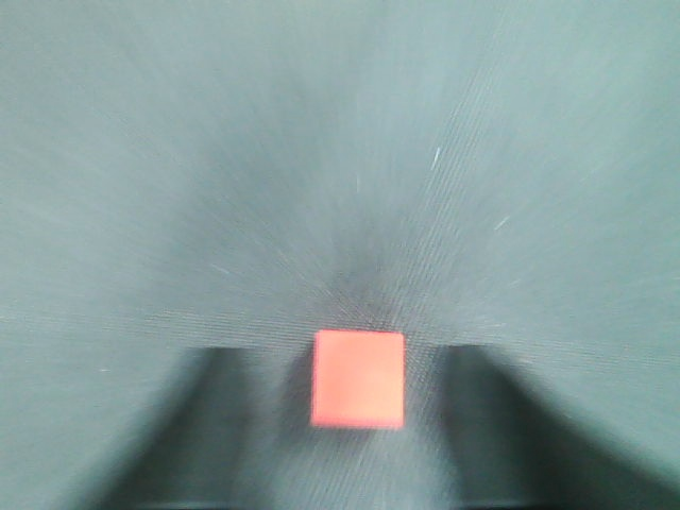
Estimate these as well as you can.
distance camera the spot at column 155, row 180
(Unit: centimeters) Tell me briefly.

The distance between the lens and the spot at column 155, row 180 is 27.7 centimeters.

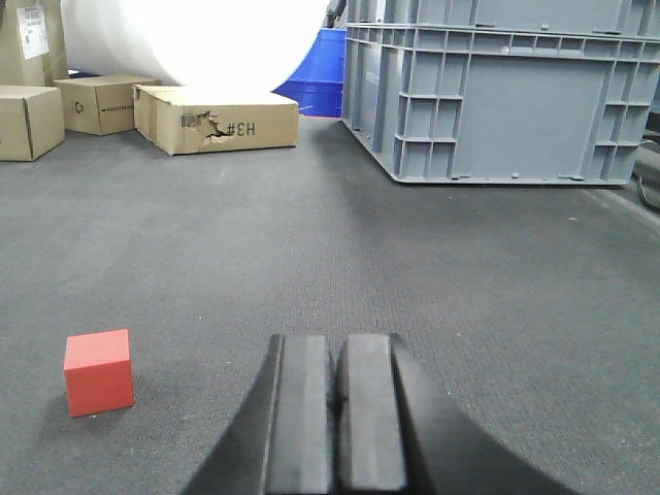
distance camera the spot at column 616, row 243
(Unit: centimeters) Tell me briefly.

The distance between the lens and the spot at column 616, row 243 is 60.9 centimeters.

